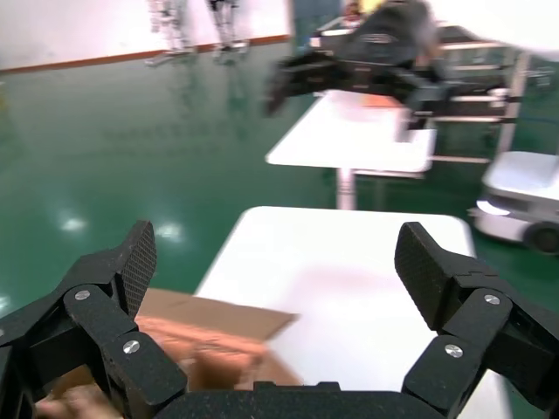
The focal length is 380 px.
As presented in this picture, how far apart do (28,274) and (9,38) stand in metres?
7.030

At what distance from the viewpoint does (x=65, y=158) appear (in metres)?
3.546

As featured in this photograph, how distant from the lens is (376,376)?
69.2 cm

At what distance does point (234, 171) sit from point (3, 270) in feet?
5.785

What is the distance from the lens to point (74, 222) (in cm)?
266.1

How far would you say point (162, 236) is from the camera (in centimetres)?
243.6

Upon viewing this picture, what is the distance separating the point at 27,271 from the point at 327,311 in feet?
7.222

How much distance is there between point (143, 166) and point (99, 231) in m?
0.932

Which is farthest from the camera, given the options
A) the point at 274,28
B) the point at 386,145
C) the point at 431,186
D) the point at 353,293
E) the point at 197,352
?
the point at 274,28

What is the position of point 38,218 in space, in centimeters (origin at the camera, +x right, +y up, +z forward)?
(-180.3, -6.8, 272.2)

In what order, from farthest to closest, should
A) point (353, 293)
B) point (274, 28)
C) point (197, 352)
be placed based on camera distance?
point (274, 28), point (353, 293), point (197, 352)

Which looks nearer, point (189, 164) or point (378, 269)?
point (378, 269)

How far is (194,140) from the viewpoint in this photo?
12.172 feet

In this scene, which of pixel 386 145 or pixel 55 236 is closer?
pixel 386 145

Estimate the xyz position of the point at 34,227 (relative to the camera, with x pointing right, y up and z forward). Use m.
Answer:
(-1.773, -0.129, 2.627)

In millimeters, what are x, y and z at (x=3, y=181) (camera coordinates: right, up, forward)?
(-2473, 256, 3239)

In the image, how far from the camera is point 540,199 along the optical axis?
1631 millimetres

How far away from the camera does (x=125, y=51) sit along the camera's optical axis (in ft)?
23.914

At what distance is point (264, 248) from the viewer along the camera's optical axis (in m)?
0.976

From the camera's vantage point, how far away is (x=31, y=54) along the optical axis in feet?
23.367

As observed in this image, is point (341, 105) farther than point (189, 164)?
No

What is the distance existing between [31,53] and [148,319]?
28.638 feet

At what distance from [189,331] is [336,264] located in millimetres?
552
